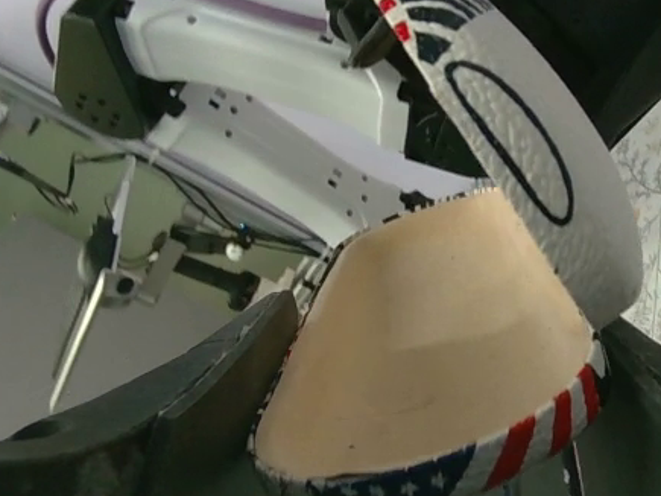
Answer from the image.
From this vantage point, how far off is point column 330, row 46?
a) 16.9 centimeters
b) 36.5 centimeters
b
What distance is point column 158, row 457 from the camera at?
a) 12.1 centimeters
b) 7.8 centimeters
b
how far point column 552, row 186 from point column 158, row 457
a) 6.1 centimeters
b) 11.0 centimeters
a
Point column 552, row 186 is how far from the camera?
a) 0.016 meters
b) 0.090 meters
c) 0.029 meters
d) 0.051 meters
b
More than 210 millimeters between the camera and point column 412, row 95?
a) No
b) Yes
b
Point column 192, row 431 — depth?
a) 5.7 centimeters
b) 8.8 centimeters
b
